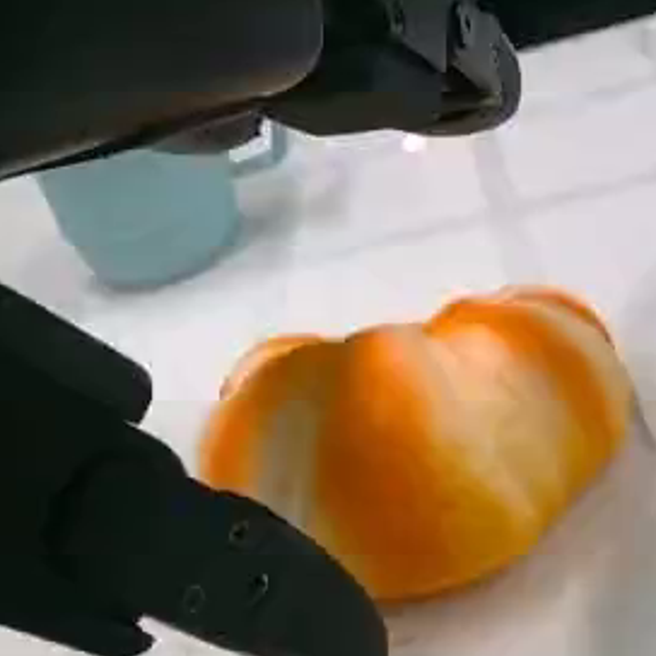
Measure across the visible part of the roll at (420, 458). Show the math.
Actual size ≈ 5.7 cm
Edge pixels: (392, 323), (450, 594)
Apparent size = sqrt((450 - 392)^2 + (594 - 323)^2) = 277 px
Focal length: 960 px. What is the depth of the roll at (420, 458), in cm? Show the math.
Distance = focal length * actual size / apparent size = 960 * 5.7 / 277 = 19.8 cm
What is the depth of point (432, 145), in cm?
42.8
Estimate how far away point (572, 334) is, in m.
0.21
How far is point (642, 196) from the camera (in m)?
0.34
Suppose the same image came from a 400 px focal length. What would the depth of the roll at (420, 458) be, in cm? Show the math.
Distance = focal length * actual size / apparent size = 400 * 5.7 / 277 = 8.2 cm
